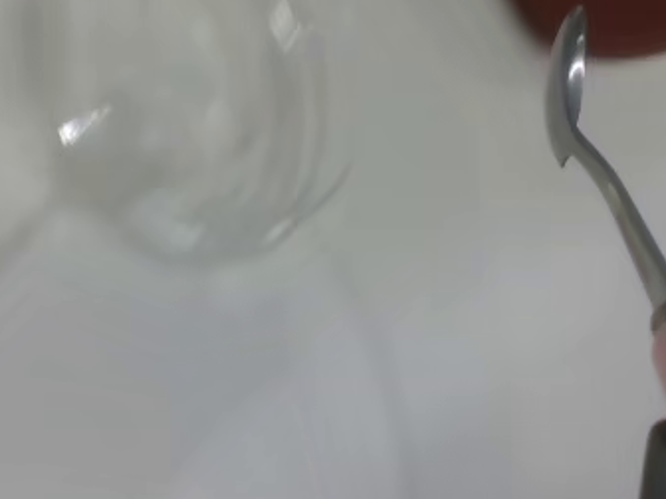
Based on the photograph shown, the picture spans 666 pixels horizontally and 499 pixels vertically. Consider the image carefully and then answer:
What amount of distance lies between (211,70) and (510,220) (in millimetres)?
148

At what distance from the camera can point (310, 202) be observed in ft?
1.066

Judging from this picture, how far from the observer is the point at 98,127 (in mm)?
267

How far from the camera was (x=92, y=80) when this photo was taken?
0.268 metres

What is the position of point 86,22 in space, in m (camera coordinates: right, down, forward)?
(-0.055, -0.050, 0.268)

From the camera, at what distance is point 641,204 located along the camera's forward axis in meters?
0.501

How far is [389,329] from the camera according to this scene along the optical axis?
34.8 centimetres

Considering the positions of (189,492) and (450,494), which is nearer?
(189,492)

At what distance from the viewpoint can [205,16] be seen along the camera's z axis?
29.9cm

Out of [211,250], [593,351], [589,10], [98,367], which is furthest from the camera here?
[593,351]

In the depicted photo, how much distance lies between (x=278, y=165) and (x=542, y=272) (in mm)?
144

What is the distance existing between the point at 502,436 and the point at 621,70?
18.2 centimetres

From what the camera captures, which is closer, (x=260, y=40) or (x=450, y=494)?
(x=260, y=40)

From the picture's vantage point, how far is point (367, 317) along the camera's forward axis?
34.0cm

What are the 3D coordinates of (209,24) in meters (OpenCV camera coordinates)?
(-0.031, -0.056, 0.300)

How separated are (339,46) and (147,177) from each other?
0.090 meters

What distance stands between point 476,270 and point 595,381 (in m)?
0.089

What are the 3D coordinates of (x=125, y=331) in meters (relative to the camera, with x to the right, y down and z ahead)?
(-0.046, 0.018, 0.268)

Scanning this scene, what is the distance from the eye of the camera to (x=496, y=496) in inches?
15.17

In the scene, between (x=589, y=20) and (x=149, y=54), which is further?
(x=589, y=20)

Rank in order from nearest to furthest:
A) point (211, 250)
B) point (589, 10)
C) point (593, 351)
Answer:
point (211, 250) → point (589, 10) → point (593, 351)

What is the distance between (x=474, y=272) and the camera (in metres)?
0.389

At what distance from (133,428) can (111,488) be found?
1.4 cm
